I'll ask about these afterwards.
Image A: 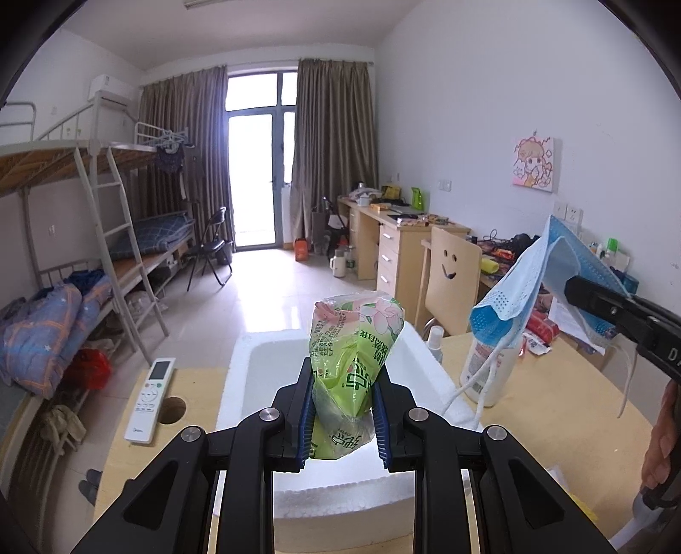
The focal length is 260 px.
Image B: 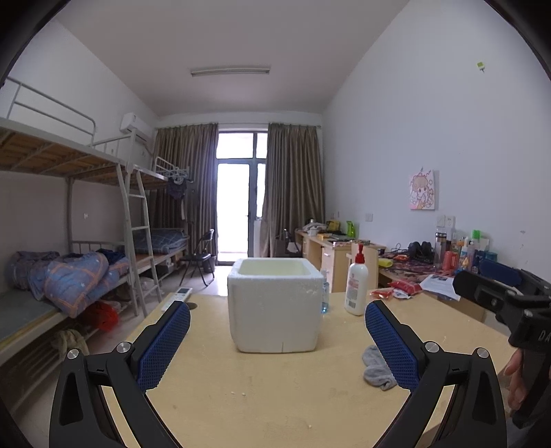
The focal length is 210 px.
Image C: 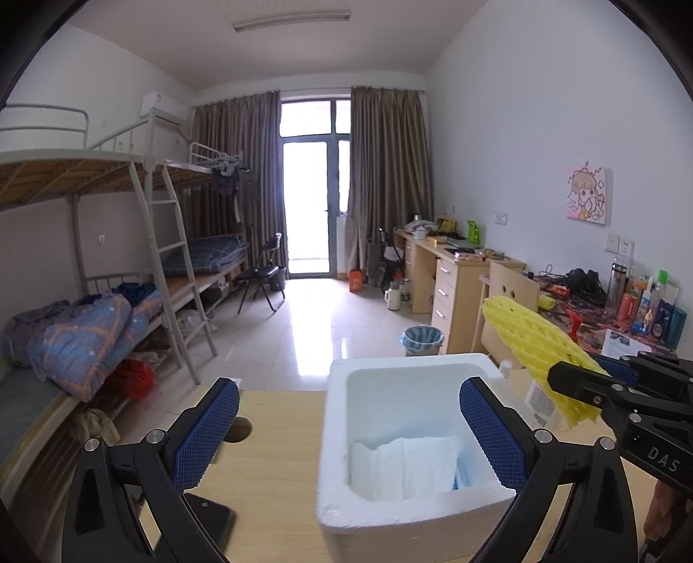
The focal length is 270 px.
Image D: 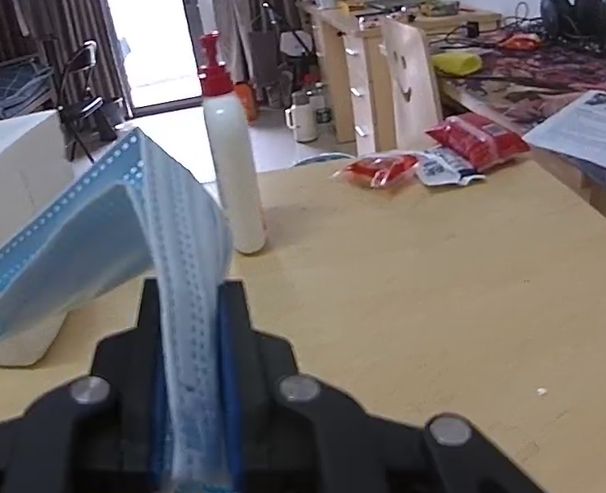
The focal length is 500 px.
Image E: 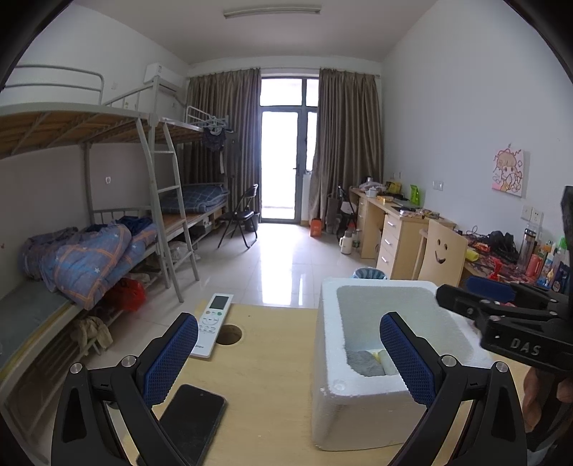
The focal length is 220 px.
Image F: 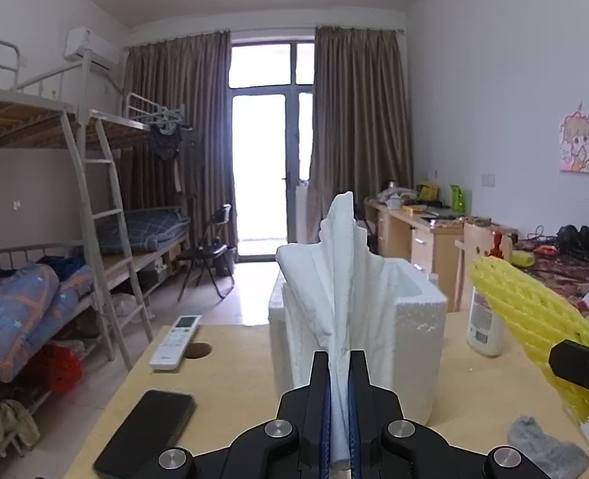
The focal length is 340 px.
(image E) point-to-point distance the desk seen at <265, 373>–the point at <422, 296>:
0.26 m
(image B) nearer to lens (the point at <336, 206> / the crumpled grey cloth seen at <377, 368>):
the crumpled grey cloth seen at <377, 368>
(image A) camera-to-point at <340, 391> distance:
0.09 m
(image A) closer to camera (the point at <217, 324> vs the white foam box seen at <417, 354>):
the white foam box seen at <417, 354>
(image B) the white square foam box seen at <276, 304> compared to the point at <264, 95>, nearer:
the white square foam box seen at <276, 304>
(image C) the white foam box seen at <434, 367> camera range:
0.25 m
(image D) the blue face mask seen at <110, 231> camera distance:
0.12 m
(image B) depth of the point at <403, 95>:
1.33 m
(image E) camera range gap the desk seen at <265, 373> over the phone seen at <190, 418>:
0.10 m
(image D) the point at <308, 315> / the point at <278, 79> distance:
3.03 m
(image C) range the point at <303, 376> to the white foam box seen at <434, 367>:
1.52 m
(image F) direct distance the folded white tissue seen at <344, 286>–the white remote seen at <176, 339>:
0.50 m
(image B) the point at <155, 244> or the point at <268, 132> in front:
the point at <155, 244>
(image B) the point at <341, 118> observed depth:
2.80 m
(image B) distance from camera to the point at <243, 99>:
3.18 m
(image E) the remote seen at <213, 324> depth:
0.38 m
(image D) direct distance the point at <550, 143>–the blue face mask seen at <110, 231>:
0.59 m
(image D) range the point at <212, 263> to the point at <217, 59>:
0.33 m
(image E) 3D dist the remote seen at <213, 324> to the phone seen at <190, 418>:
0.20 m
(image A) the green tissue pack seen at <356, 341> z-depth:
0.10 m
